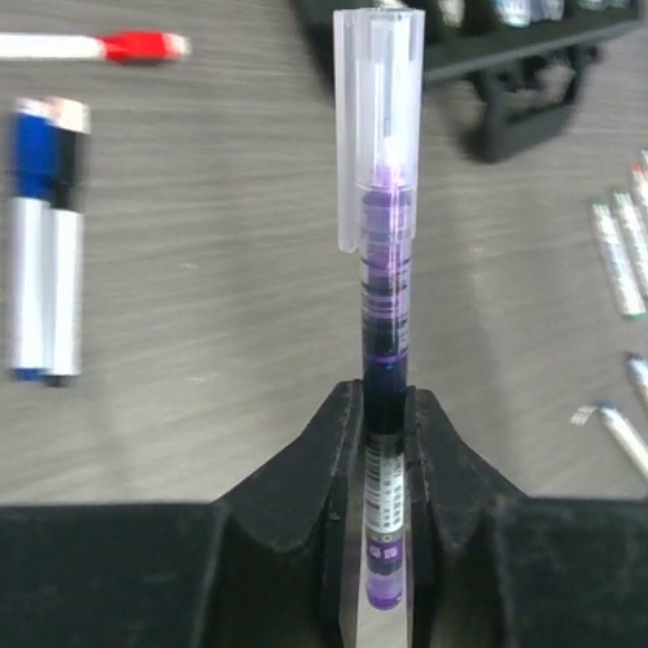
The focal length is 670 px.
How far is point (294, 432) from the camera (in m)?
0.341
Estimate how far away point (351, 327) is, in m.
0.373
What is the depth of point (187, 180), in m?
0.316
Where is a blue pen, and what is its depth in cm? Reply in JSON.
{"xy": [33, 133], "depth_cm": 26.0}
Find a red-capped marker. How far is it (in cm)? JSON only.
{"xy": [133, 47], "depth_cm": 29.2}
